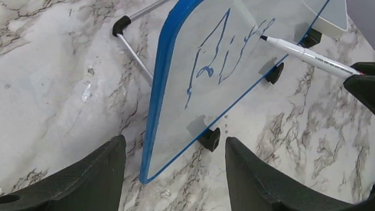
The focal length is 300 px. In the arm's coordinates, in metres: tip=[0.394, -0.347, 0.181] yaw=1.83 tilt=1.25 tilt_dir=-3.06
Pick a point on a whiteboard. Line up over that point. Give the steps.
Whiteboard: pixel (247, 17)
Where the gripper would land: (101, 174)
Gap right in the picture ≈ 0.036 m
Gap up in the picture ≈ 0.072 m
Picture right, in the arm's axes = (cos(yaw), sin(yaw)) = (cos(1.83), sin(1.83)) = (-0.256, 0.967)
Picture up, in the arm's axes = (-sin(yaw), cos(yaw)) = (-0.967, -0.256)
Move = gap right * picture right + gap up * picture up = 0.036 * (-0.256, 0.967) + 0.072 * (-0.967, -0.256) = (-0.079, 0.016) m
New position = tip + move = (0.394, -0.347) + (-0.079, 0.016) = (0.315, -0.331) m
Distance to move = sqrt((-0.079)^2 + 0.016^2) = 0.081 m
Already lined up (within 0.02 m)? 0.081 >= 0.02, so no
